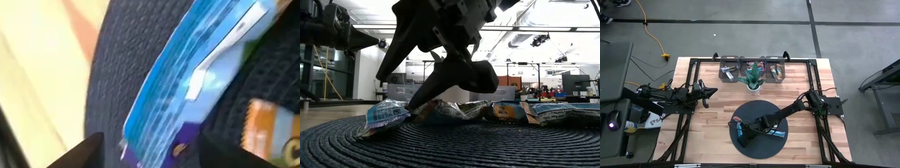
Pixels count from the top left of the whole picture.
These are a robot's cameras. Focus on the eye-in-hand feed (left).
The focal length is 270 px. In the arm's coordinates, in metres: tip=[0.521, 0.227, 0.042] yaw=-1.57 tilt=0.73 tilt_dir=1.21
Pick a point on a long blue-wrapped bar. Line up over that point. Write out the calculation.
Long blue-wrapped bar: pixel (205, 88)
Where the gripper would land: (170, 134)
Gap right in the image: about 0.015 m
Gap up in the image: about 0.021 m
Image right, in the arm's axes = (cos(yaw), sin(yaw)) = (cos(-1.57), sin(-1.57)) = (0.001, -1.000)
Image up, in the arm's axes = (-sin(yaw), cos(yaw)) = (1.000, 0.001)
Move = gap right * image right + gap up * image up = 0.015 * (0.001, -1.000) + 0.021 * (1.000, 0.001) = (0.021, -0.015) m
Target = tip + move = (0.521, 0.227) + (0.021, -0.015) = (0.542, 0.212) m
Distance to move = sqrt(0.021^2 + (-0.015)^2) = 0.026 m
Lined up before the move (within 0.02 m)? 0.026 >= 0.02, so no
